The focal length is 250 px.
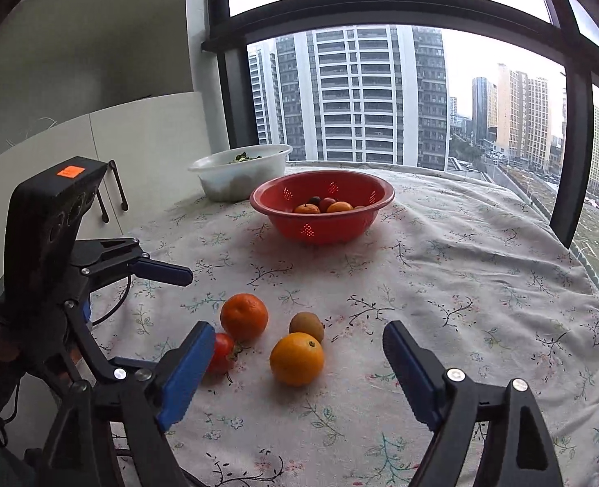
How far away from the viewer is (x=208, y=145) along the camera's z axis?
73.6 cm

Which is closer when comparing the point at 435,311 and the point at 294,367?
the point at 294,367

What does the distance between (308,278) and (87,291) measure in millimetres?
202

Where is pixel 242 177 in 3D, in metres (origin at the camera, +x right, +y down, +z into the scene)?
(-0.104, -0.121, 0.441)

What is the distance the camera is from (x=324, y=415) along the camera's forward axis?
0.131 meters

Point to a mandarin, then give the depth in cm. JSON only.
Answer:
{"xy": [244, 318], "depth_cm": 18.3}

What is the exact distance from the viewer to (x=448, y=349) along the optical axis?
0.517 ft

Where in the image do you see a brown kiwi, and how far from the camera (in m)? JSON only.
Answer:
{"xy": [307, 327], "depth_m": 0.176}

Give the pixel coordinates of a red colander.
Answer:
[322,209]

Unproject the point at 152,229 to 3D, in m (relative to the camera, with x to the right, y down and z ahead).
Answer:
(-0.278, -0.029, 0.420)

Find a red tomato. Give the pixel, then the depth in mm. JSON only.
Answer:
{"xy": [222, 353], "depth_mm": 159}

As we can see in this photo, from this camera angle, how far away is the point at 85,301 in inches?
4.24

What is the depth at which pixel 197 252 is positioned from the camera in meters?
0.325

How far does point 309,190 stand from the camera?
1.360 ft

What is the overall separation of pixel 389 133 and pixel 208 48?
25.93 inches

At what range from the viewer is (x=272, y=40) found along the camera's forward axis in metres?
0.661

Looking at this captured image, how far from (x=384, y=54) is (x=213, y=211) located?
0.681m

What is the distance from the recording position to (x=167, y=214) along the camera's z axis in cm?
47.6

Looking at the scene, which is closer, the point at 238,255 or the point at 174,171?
the point at 238,255

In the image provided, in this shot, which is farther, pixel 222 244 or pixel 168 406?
pixel 222 244

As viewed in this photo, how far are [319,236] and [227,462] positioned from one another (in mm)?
238
